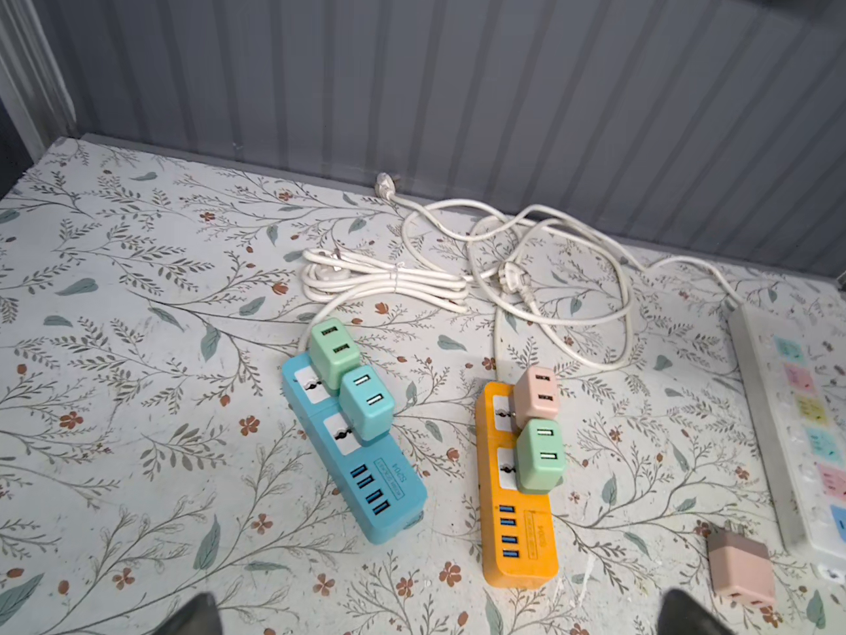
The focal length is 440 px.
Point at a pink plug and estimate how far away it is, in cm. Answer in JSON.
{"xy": [536, 396], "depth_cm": 35.4}
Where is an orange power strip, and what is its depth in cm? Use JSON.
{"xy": [518, 530], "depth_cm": 33.5}
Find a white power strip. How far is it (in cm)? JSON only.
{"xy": [832, 535], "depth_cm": 39.5}
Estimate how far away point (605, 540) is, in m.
0.378
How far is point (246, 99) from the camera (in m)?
0.534
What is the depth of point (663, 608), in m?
0.093
